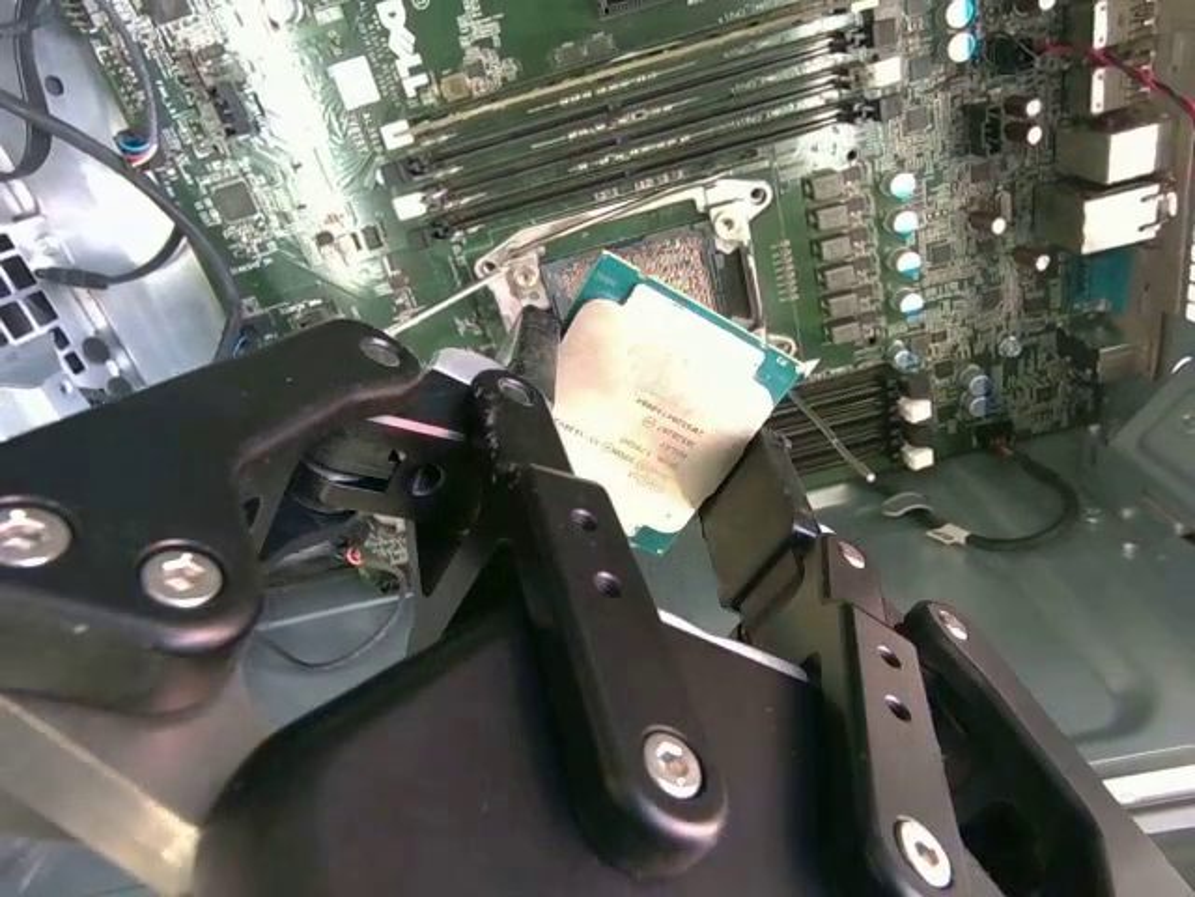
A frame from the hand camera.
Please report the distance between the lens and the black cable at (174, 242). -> about 25.6 centimeters
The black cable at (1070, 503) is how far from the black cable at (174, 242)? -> about 32.1 centimeters
